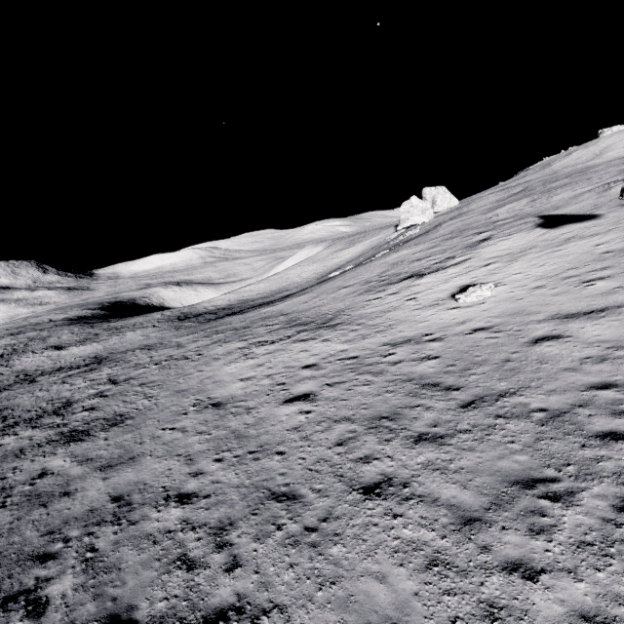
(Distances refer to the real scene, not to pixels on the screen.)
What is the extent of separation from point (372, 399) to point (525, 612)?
7.04 m

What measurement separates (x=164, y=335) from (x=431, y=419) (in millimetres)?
39962

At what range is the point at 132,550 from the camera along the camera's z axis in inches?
320

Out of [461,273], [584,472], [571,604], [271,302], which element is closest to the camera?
[571,604]

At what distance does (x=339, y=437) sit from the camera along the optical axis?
400 inches

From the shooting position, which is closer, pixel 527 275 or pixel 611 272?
pixel 611 272

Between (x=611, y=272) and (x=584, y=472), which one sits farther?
(x=611, y=272)

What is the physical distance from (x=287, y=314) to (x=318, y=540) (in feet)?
77.3

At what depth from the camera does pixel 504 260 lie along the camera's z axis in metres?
20.7

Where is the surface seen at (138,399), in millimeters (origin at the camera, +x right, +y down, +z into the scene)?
(-10634, 5362, 19172)

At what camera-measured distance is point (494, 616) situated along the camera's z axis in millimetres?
4895

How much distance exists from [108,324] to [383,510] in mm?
75342

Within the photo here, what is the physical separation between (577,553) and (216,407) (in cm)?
1340

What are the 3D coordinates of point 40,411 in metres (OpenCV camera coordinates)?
(-18.68, 6.88, 21.47)

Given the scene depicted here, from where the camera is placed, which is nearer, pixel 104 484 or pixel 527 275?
pixel 104 484

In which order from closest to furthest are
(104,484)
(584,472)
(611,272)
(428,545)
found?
(428,545)
(584,472)
(104,484)
(611,272)

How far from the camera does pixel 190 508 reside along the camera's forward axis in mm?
9031

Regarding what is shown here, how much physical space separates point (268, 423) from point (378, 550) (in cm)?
668

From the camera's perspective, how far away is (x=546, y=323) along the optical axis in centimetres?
1252

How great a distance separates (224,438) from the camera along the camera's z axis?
1218cm

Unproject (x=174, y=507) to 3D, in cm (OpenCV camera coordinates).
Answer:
(-410, 581, 927)

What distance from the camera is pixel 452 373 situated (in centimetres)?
1155

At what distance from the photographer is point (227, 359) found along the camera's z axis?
72.4ft
